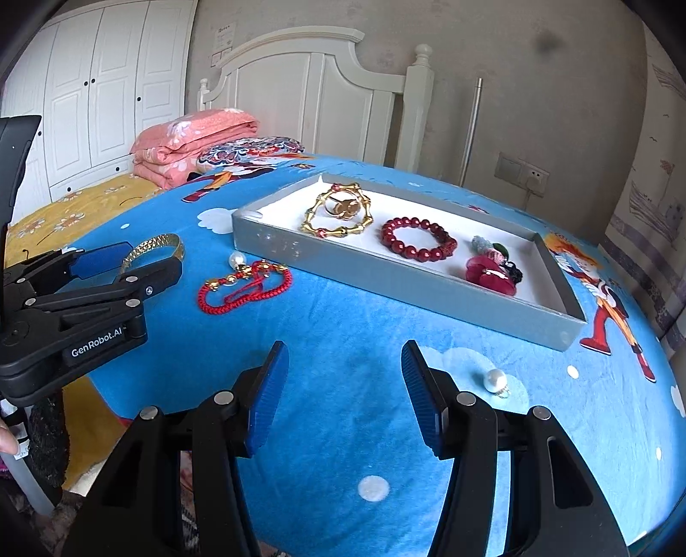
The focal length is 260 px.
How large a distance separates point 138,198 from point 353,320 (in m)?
1.138

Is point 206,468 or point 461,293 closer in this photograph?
point 206,468

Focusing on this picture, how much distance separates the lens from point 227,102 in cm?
118.3

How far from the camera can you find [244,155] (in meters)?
0.686

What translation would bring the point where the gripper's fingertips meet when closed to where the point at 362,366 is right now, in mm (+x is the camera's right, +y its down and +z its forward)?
(8, 9, 10)

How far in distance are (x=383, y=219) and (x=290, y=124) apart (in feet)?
3.333

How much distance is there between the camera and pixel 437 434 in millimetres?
67

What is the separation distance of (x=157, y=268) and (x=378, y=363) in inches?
5.55

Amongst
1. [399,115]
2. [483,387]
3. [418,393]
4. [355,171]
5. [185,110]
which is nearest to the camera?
[418,393]

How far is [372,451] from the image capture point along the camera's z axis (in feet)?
0.330

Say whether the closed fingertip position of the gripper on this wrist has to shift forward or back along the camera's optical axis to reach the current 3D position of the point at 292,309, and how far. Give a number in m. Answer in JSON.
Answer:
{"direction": "forward", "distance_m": 0.040}

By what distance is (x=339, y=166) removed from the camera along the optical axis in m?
0.482

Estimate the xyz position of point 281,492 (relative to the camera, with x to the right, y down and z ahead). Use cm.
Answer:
(-2.6, 8.5, 8.1)

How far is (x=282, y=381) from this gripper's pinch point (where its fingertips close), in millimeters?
36

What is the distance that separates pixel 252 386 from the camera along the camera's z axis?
8.3 cm

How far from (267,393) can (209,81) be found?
80.69 inches

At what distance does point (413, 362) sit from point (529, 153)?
863mm

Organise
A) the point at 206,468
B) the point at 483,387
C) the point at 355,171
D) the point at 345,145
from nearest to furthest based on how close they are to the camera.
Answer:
the point at 206,468 < the point at 483,387 < the point at 355,171 < the point at 345,145

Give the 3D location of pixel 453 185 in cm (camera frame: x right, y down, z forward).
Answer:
(22.6, -20.4, 49.4)

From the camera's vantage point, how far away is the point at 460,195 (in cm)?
44.8

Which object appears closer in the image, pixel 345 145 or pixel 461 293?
pixel 461 293

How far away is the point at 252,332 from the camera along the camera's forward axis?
0.491ft

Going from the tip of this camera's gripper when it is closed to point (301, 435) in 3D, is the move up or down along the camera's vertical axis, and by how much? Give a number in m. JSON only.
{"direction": "down", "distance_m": 0.032}

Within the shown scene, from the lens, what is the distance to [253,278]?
19.0 cm

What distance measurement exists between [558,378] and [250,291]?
0.232 metres

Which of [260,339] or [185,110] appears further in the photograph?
[185,110]

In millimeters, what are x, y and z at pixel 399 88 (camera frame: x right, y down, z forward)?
(182, -655, 698)
